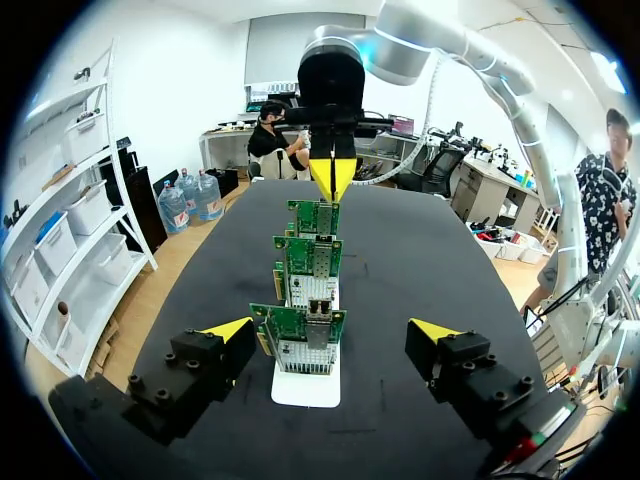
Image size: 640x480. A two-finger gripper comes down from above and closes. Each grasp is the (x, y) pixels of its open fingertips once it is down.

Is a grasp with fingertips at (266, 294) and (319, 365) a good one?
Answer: Yes

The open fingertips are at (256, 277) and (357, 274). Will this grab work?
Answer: No

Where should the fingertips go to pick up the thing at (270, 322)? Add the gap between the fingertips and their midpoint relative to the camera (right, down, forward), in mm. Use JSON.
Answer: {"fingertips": [[238, 320], [359, 322]], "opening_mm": 90, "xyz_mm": [-23, 57, 142]}

